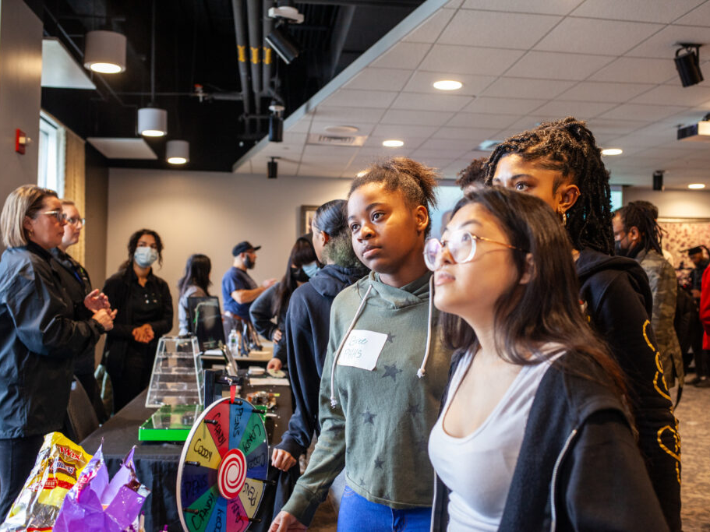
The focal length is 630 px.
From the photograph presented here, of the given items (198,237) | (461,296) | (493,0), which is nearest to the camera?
(461,296)

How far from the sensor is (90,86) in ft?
18.1

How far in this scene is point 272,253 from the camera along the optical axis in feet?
31.6

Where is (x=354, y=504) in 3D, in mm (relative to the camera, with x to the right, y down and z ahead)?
(-2, 506, 1342)

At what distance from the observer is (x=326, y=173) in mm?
9383

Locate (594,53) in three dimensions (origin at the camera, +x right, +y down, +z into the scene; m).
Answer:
(1.51, -1.34, 3.96)

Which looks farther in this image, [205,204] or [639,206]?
[205,204]

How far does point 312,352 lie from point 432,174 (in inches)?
26.2

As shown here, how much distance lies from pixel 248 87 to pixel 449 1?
4.28 m

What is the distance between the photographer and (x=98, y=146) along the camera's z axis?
306 inches

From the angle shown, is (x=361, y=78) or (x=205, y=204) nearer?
(x=361, y=78)

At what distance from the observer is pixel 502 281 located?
0.86m

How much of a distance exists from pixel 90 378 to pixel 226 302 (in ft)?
7.17

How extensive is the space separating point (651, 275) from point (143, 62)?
19.9 ft

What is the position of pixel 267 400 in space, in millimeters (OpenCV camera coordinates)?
(-408, 631, 2966)

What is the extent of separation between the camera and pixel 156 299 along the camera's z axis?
182 inches

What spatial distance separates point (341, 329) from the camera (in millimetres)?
1516

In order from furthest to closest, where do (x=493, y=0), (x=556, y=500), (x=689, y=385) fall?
(x=689, y=385)
(x=493, y=0)
(x=556, y=500)

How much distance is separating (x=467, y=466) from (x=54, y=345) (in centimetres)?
207

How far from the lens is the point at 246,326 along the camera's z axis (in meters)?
4.76

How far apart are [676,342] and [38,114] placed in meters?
3.96

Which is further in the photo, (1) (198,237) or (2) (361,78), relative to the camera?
(1) (198,237)

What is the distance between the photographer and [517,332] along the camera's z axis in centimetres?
85
